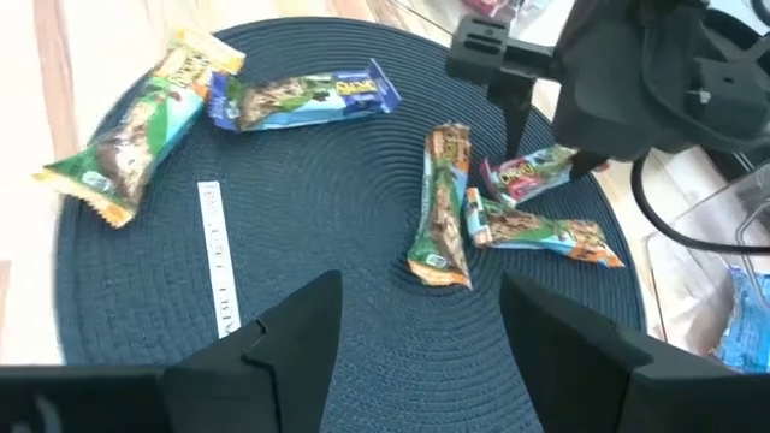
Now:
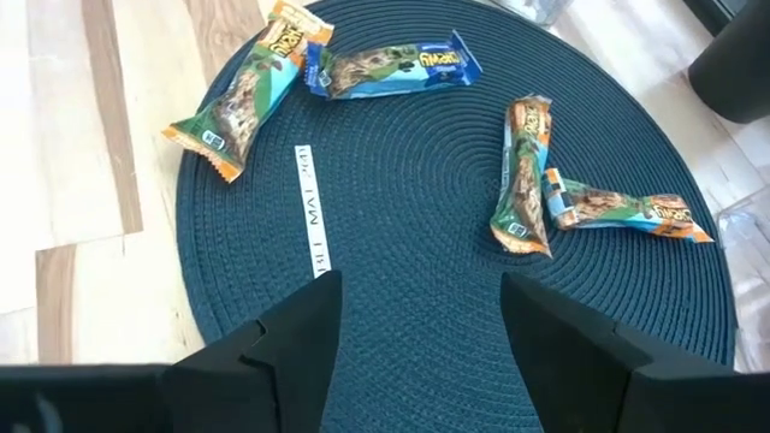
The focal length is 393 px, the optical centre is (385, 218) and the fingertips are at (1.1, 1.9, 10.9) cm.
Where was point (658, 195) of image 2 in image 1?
[574, 219]
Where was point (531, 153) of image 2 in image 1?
[449, 182]
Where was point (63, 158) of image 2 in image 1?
out of view
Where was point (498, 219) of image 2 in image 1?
[416, 251]
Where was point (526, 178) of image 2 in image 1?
[444, 207]
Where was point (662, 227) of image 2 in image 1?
[576, 251]
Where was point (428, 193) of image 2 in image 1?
[346, 226]
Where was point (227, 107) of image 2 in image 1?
[114, 144]
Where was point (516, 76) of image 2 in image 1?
[437, 102]
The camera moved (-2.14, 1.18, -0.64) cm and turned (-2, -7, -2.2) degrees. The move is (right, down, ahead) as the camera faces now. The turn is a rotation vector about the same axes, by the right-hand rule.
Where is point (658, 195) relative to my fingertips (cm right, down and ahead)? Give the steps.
Match in image 1: (574, 219)
Lens distortion: small, but the shift is too small to rely on once the turn is undone
Depth: about 27.7 cm
Right of the camera: about 19.5 cm
Down from the camera: about -1.6 cm
Offset = (right, down, depth) - fingertips = (19.5, -1.6, 27.7) - (1.1, 1.9, 10.9) = (18.4, -3.5, 16.8) cm
Between the fingers? no
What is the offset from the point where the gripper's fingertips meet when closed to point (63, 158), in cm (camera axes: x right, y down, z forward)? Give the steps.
Match in image 1: out of view, so can't triangulate
Depth: about 19.9 cm
Right of the camera: about -16.6 cm
Down from the camera: about -3.1 cm
Offset = (right, down, depth) - fingertips = (-16.6, -3.1, 19.9) - (1.1, 1.9, 10.9) = (-17.7, -5.0, 9.0) cm
Between the fingers? no
